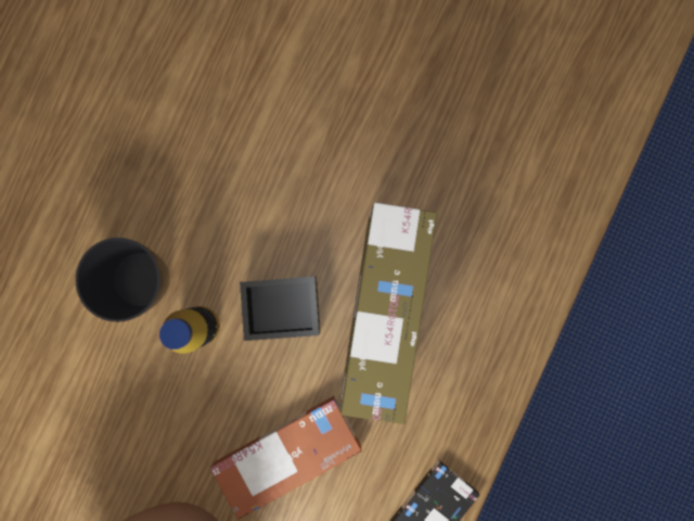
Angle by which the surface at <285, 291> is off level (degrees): 0°
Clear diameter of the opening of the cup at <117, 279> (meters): 0.083 metres
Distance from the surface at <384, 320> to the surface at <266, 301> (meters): 0.195 metres
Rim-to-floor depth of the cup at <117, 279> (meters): 0.076 metres
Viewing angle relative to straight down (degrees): 1°
